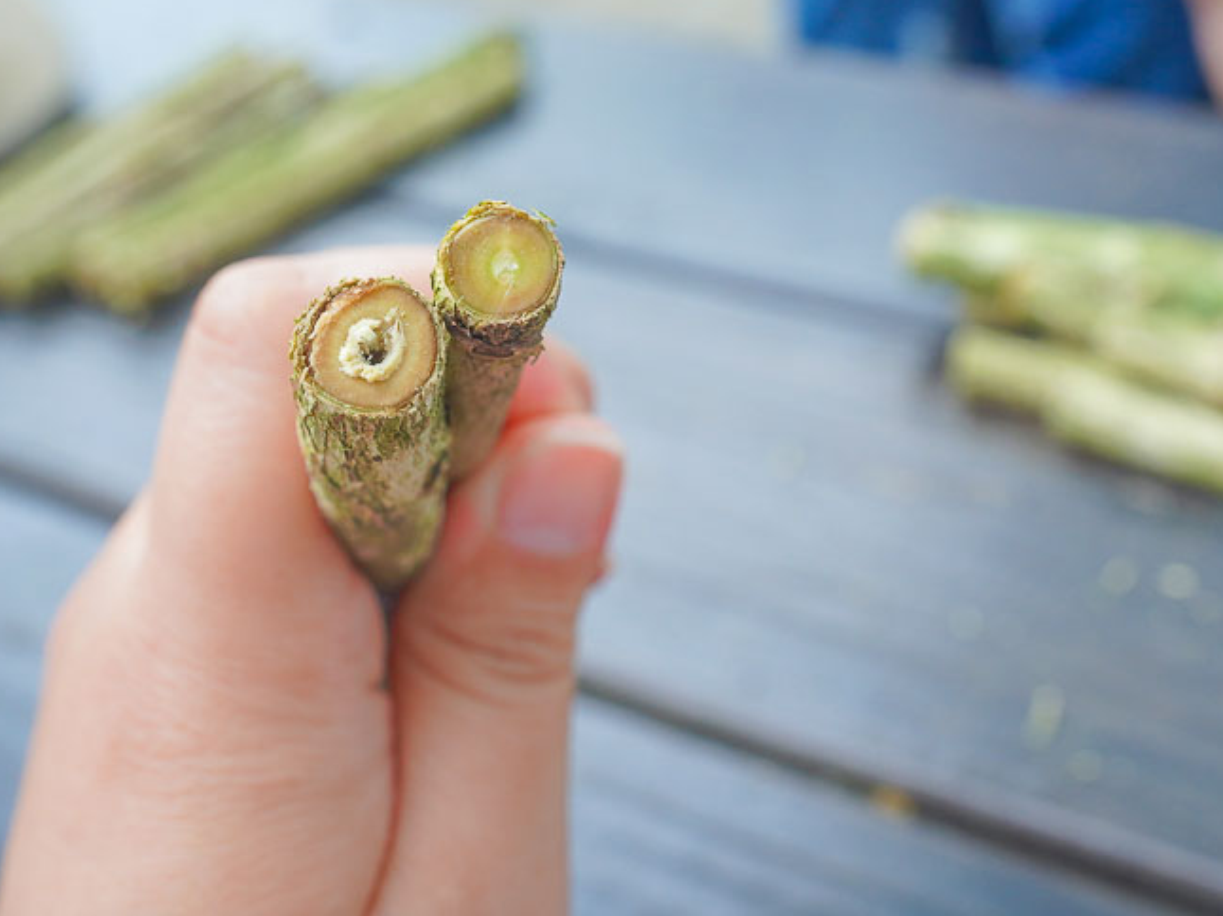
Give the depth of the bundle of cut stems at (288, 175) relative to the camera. 48.7 cm.
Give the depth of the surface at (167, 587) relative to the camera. 24.7 cm.
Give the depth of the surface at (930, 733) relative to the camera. 33.9 cm.
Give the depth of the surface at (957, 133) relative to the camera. 48.4 cm.
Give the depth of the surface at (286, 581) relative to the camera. 24.5 cm.
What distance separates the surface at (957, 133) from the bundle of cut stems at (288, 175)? 17.0 cm.
